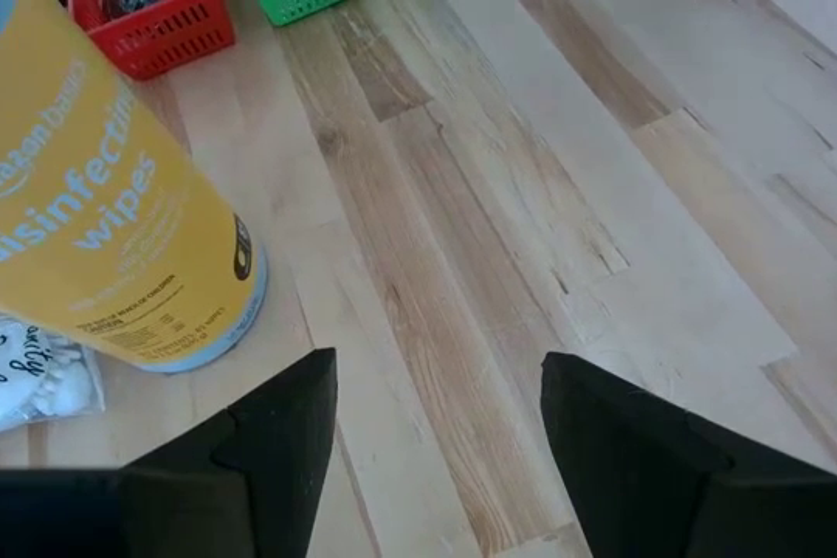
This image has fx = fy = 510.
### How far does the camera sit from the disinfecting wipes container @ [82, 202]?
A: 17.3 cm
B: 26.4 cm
A

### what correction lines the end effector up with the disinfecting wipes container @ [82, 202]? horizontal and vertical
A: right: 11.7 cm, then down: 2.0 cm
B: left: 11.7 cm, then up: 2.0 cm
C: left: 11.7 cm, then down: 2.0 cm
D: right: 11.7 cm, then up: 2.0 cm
B

